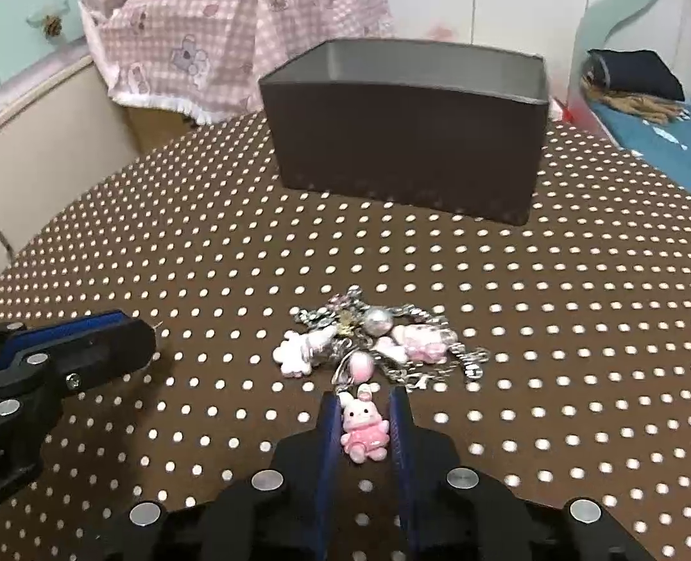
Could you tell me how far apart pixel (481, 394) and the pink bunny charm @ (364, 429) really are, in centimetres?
~4.4 centimetres
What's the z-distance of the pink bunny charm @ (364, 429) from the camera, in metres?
~0.121 metres
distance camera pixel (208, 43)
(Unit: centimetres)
~63.4 centimetres
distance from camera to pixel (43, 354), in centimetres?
~8.9 centimetres
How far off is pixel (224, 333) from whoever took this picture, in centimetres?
~16.2 centimetres
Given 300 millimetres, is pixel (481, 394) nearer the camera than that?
Yep
